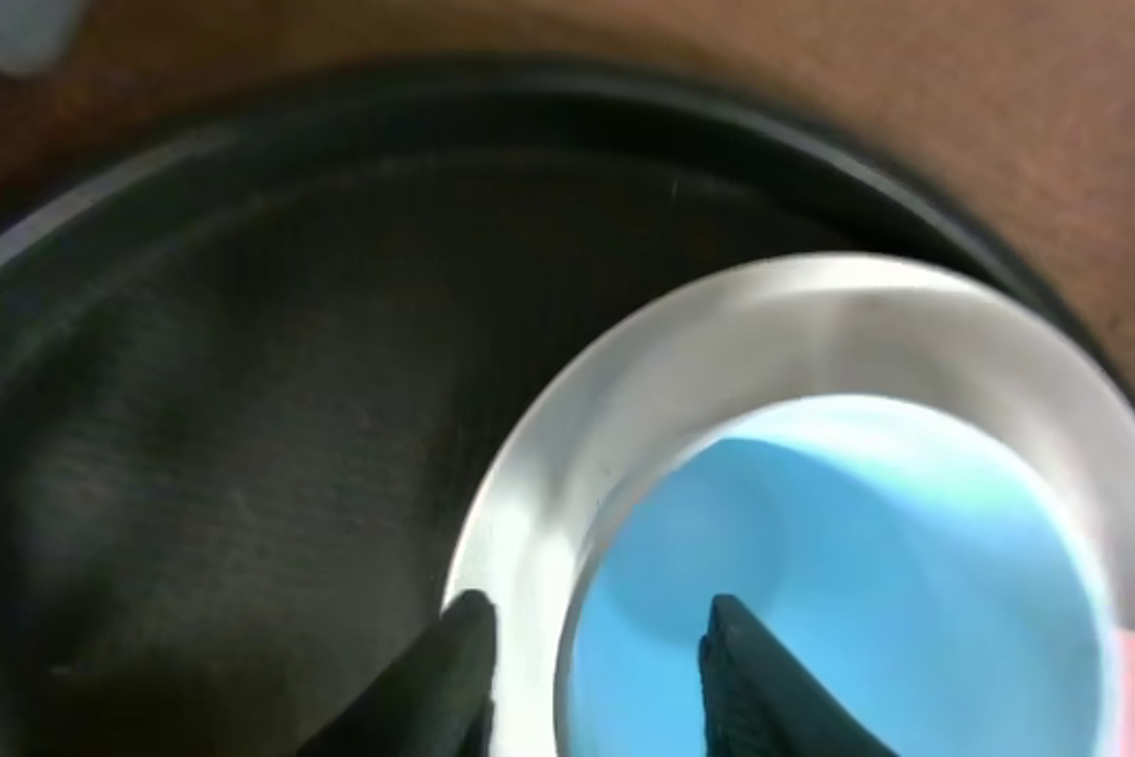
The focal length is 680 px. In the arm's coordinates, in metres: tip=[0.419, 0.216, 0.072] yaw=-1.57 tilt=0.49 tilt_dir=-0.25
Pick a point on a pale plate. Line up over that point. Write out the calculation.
Pale plate: pixel (526, 474)
Where the gripper would land: (562, 551)
Offset right in the picture ≈ -0.008 m
Offset up in the picture ≈ 0.016 m
Picture right, in the arm's axes = (cos(yaw), sin(yaw)) = (cos(-1.57), sin(-1.57)) = (0.001, -1.000)
Picture up, in the arm's axes = (-sin(yaw), cos(yaw)) = (1.000, 0.001)
Move = offset right * picture right + offset up * picture up = -0.008 * (0.001, -1.000) + 0.016 * (1.000, 0.001) = (0.016, 0.008) m
New position = tip + move = (0.419, 0.216) + (0.016, 0.008) = (0.435, 0.224) m
Length of the move = sqrt(0.016^2 + 0.008^2) = 0.018 m
Already lined up (within 0.02 m)? 0.018 < 0.02, so yes
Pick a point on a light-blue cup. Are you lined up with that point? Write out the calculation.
Light-blue cup: pixel (850, 568)
Where the gripper would land: (562, 551)
Offset right in the picture ≈ 0.072 m
Offset up in the picture ≈ -0.009 m
Picture right, in the arm's axes = (cos(yaw), sin(yaw)) = (cos(-1.57), sin(-1.57)) = (0.001, -1.000)
Picture up, in the arm's axes = (-sin(yaw), cos(yaw)) = (1.000, 0.001)
Move = offset right * picture right + offset up * picture up = 0.072 * (0.001, -1.000) + (-0.009) * (1.000, 0.001) = (-0.009, -0.072) m
New position = tip + move = (0.419, 0.216) + (-0.009, -0.072) = (0.410, 0.144) m
Length of the move = sqrt((-0.009)^2 + (-0.072)^2) = 0.073 m
Lined up (within 0.02 m)? 0.073 >= 0.02, so no
